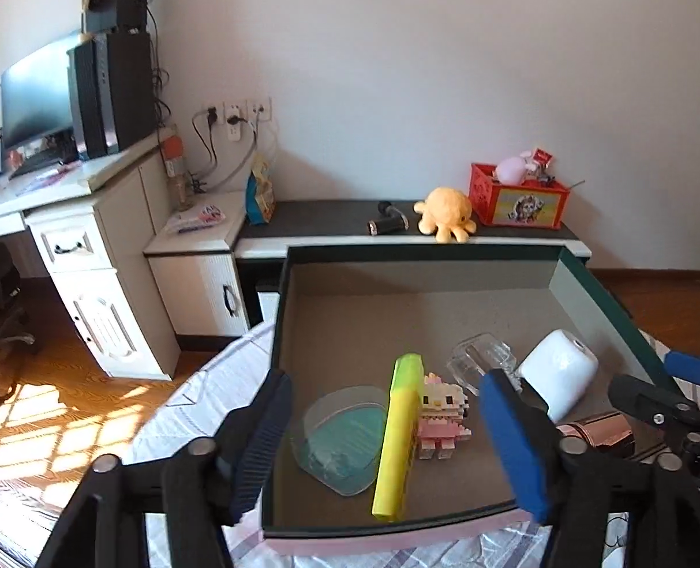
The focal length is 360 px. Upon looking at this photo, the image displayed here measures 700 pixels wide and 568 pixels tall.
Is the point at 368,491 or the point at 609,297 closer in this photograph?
the point at 368,491

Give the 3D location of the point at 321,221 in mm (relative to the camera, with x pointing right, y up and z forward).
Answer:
(-94, 205, 1150)

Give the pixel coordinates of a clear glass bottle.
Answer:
(478, 364)

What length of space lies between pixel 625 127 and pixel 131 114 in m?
1.901

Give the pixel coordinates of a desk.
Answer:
(16, 191)

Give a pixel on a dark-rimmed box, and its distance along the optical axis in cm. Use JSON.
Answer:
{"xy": [426, 248], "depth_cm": 31.6}

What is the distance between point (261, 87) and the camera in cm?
104.4

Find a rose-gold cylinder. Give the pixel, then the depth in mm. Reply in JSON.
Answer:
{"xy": [599, 433], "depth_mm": 161}

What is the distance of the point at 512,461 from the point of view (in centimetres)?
7.7

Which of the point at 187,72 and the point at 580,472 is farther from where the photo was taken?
the point at 187,72

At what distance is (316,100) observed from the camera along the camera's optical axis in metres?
1.085

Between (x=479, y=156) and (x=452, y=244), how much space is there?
107.3cm

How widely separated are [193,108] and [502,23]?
44.45 inches

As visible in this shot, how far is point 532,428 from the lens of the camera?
76mm

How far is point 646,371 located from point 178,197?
1301 mm

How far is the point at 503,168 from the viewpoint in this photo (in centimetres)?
110.9

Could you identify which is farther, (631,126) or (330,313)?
(631,126)

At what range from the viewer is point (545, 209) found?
1110 mm

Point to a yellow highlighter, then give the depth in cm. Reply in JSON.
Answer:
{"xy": [398, 439], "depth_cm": 18.0}

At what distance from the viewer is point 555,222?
113.9 centimetres

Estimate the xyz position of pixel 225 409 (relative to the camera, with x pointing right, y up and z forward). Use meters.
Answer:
(-0.092, -0.090, 0.237)

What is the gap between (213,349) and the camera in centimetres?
121.1

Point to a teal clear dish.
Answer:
(342, 439)
